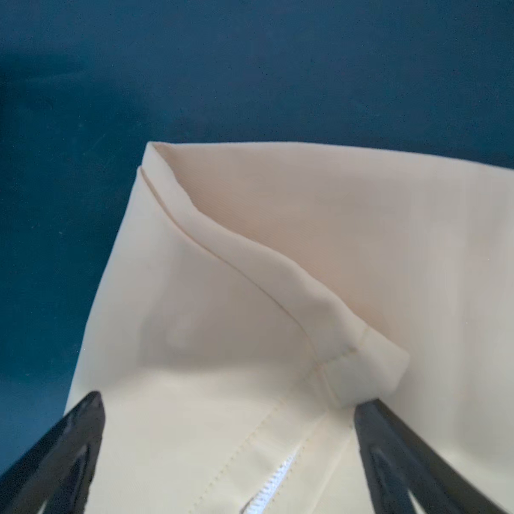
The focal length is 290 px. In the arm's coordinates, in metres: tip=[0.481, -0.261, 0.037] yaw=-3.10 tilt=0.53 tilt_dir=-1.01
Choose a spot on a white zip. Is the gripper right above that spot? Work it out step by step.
White zip: at (270, 483)
Going straight down, the gripper lands at: (243, 378)
Offset right in the image ≈ 0.011 m
Offset up in the image ≈ -0.038 m
Image right, in the arm's axes = (cos(yaw), sin(yaw)) = (cos(-3.10), sin(-3.10)) = (-0.999, -0.042)
Image up, in the arm's axes = (-sin(yaw), cos(yaw)) = (0.042, -0.999)
Move = offset right × image right + offset up × image up = 0.011 × (-0.999, -0.042) + (-0.038) × (0.042, -0.999) = (-0.013, 0.037) m
Target = tip + move = (0.481, -0.261) + (-0.013, 0.037) = (0.468, -0.224) m
Length of the move = √((-0.013)² + 0.037²) = 0.039 m
Lined up (within 0.02 m)? 0.039 ≥ 0.02, so no
